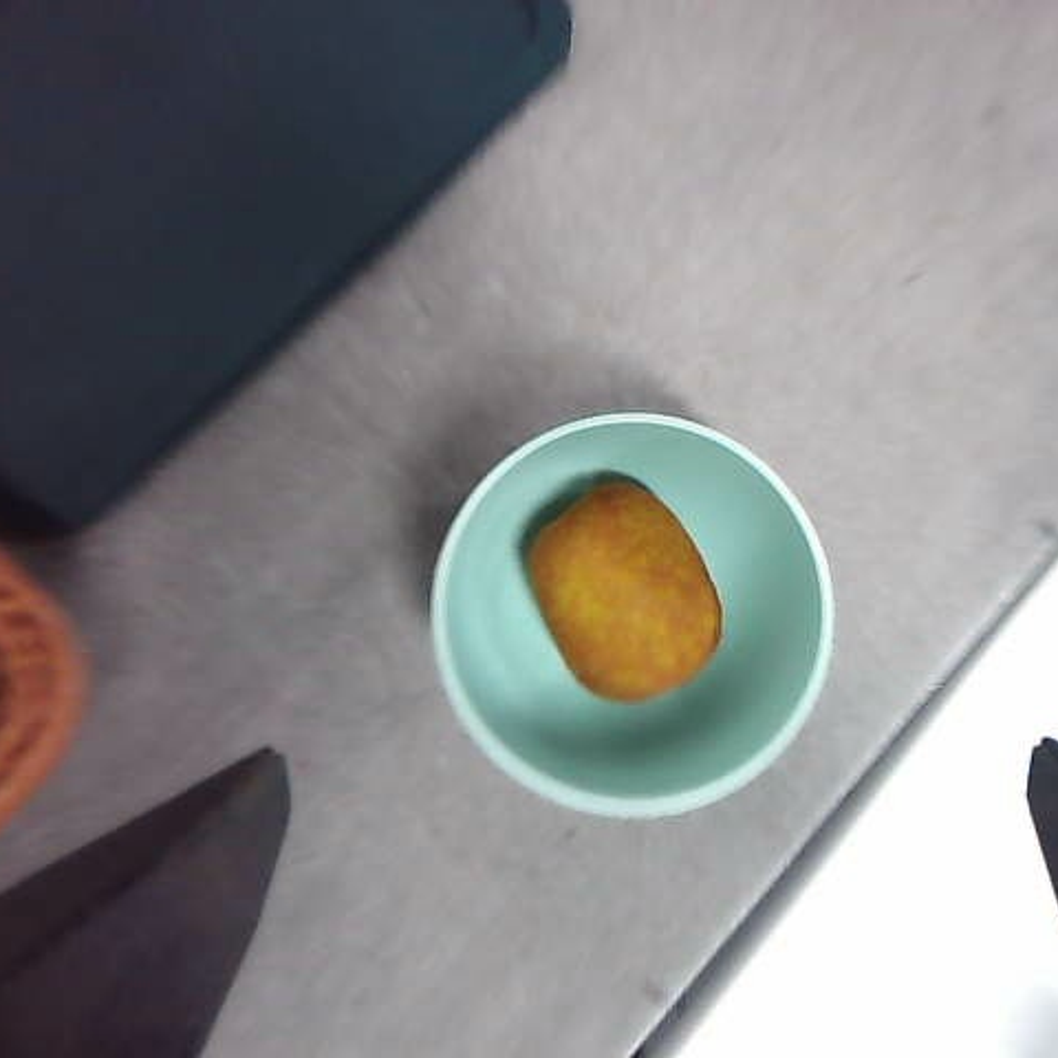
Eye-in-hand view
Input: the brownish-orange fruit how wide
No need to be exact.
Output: Looks like 2 inches.
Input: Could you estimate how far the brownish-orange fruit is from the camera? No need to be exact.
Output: It's roughly 12 inches from the lens.
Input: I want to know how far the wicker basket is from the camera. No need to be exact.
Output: 10 inches or so.
